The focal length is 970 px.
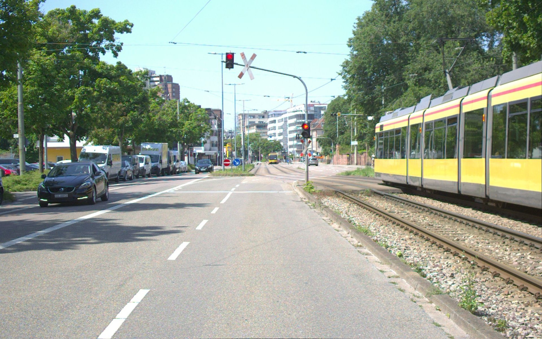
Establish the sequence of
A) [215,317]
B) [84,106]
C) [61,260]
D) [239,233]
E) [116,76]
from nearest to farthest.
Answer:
[215,317] < [61,260] < [239,233] < [84,106] < [116,76]

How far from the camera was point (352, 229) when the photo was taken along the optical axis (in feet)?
64.4

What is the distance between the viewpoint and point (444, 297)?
9783mm

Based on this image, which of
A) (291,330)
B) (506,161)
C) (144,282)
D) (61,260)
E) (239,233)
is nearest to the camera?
(291,330)

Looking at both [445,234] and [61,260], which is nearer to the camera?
[61,260]

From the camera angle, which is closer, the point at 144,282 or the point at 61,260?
the point at 144,282

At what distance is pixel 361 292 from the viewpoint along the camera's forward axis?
10.7 meters

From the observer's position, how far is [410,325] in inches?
339

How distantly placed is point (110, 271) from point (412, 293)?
4232 millimetres

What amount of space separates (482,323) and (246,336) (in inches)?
82.3

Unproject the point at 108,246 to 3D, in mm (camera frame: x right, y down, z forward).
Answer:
(-2678, 1334, 16106)

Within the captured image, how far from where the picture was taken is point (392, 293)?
35.2 ft

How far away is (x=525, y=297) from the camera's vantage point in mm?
10588

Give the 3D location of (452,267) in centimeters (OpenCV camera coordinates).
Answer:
(254, 139, 1343)

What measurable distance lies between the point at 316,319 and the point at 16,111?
60797mm

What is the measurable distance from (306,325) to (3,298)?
140 inches

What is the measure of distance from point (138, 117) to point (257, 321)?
71056mm

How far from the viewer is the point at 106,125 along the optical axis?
7834 centimetres

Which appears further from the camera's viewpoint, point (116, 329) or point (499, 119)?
point (499, 119)

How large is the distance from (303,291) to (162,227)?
10036 millimetres

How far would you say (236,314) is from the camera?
9.18m

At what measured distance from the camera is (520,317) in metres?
9.24

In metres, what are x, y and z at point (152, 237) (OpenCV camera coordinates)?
(-2.18, 1.32, 18.07)
